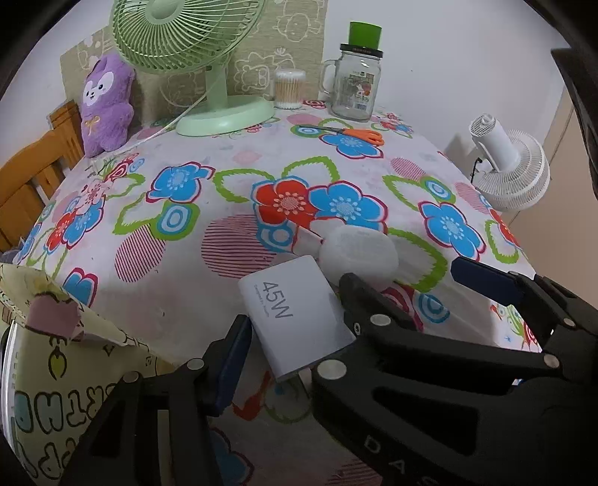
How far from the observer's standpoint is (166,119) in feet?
1.149

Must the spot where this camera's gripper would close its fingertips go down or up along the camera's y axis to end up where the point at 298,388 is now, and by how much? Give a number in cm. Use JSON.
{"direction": "down", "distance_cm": 3.5}

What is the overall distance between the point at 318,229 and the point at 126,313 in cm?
16.0

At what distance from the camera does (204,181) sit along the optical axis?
210mm

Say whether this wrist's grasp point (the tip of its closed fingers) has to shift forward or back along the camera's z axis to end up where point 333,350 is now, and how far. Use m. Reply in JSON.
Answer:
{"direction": "back", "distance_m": 0.033}

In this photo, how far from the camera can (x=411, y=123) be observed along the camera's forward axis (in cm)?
48.9

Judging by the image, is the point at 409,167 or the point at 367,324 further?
the point at 409,167

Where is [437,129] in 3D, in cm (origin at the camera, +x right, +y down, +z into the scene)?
(40.0, -38.8, 50.6)

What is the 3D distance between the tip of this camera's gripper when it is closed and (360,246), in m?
0.058

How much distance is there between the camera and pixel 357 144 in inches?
10.95

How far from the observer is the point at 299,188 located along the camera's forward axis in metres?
0.208

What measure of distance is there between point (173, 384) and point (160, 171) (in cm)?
25.8

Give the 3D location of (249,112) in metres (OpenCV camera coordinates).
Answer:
(-0.081, -0.232, 0.299)

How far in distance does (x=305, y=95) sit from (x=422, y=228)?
15.91 inches

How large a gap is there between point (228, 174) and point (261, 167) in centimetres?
3.6

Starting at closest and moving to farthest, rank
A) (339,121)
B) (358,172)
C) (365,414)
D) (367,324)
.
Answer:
(365,414)
(367,324)
(358,172)
(339,121)

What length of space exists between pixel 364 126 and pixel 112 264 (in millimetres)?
395

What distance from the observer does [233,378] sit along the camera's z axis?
7.5cm

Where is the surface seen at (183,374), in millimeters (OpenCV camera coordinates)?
(-41, 39, 66)

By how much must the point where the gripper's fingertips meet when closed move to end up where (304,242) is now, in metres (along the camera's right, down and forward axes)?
(0.002, -0.049, 0.040)

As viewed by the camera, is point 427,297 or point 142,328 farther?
point 427,297

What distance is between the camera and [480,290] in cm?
11.5

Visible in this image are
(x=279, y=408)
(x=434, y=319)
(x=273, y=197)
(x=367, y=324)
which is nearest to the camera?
(x=367, y=324)

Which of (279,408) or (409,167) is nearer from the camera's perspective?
(279,408)

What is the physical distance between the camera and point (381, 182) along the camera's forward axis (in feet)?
0.739

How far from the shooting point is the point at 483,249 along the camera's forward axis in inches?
7.18

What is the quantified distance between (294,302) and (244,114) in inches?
12.54
